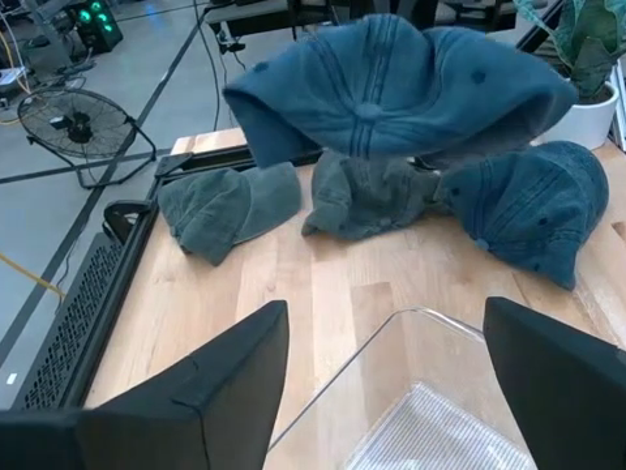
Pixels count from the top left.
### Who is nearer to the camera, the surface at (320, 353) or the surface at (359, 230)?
the surface at (320, 353)

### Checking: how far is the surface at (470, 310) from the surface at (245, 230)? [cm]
approx. 32.4 cm

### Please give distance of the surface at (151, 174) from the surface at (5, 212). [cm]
approx. 89.8 cm

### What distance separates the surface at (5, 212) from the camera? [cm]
approx. 265.6 cm

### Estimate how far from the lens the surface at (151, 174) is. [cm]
approx. 264.1 cm

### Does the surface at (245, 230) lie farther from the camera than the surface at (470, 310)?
yep

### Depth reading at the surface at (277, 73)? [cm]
approx. 27.7 cm

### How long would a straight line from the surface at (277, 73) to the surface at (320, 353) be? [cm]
approx. 29.2 cm

